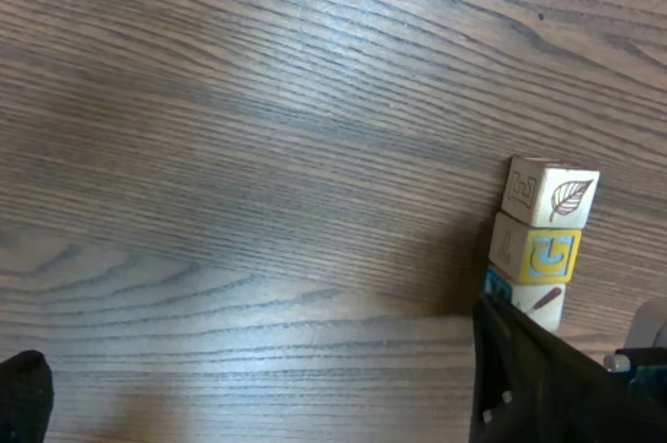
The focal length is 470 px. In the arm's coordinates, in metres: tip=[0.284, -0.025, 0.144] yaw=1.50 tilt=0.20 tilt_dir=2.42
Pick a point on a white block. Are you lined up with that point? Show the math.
White block: pixel (550, 191)
Where the gripper would land: (251, 189)
Offset right in the picture ≈ 0.144 m
Offset up in the picture ≈ 0.003 m
Picture right, in the arm's axes = (cos(yaw), sin(yaw)) = (cos(1.50), sin(1.50)) = (0.071, 0.997)
Picture up, in the arm's axes = (-sin(yaw), cos(yaw)) = (-0.997, 0.071)
Move = offset right * picture right + offset up * picture up = 0.144 * (0.071, 0.997) + 0.003 * (-0.997, 0.071) = (0.007, 0.144) m
New position = tip + move = (0.284, -0.025) + (0.007, 0.144) = (0.291, 0.119) m
Length of the move = sqrt(0.007^2 + 0.144^2) = 0.144 m
Lined up (within 0.02 m)? 0.144 >= 0.02, so no
